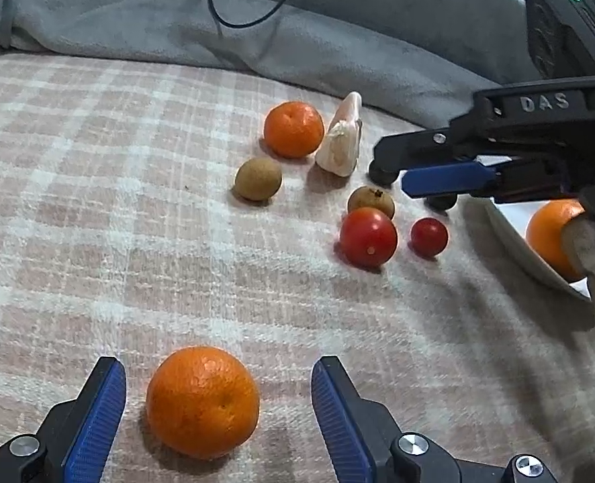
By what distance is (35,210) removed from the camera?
0.167 metres

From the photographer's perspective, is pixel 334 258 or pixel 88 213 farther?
pixel 334 258

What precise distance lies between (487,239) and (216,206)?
0.722ft

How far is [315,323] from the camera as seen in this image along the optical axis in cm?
18.4

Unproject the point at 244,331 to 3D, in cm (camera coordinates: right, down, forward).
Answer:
(-2.2, 3.7, 16.7)

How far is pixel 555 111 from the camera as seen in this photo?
0.459 feet

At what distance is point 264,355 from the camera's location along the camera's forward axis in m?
0.162

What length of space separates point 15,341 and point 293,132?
0.205 m

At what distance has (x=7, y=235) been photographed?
0.496ft

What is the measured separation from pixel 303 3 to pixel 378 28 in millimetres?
88

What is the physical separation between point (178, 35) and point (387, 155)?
0.765 ft

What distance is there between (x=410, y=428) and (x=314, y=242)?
10.9 centimetres

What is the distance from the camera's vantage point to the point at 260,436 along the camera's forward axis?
0.136 metres

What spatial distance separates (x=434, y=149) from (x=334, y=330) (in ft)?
0.323

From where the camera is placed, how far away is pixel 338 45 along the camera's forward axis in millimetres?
366

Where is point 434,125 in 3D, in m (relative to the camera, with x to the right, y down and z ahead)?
(0.156, -0.127, 0.432)

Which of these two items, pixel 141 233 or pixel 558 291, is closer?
pixel 141 233

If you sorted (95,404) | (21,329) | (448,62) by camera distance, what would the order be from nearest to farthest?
(95,404)
(21,329)
(448,62)

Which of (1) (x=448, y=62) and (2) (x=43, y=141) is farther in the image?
(1) (x=448, y=62)

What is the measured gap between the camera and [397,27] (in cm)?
40.6

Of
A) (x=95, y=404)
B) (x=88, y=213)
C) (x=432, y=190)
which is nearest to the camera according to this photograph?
(x=95, y=404)

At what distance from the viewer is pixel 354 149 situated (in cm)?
26.7

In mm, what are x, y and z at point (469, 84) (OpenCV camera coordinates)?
(210, -184, 438)
